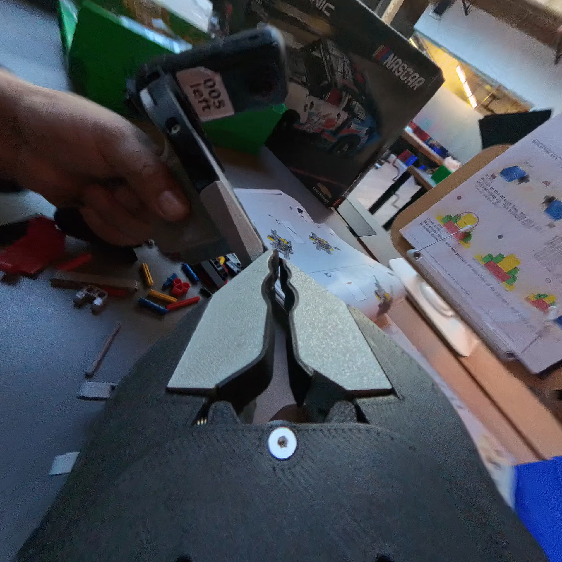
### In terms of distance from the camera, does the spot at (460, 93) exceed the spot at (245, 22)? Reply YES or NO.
YES

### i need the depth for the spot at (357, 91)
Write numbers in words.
four hundred seven millimetres

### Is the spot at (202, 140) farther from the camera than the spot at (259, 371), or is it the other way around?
the spot at (202, 140)

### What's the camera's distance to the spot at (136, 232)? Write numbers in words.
one hundred sixty-nine millimetres

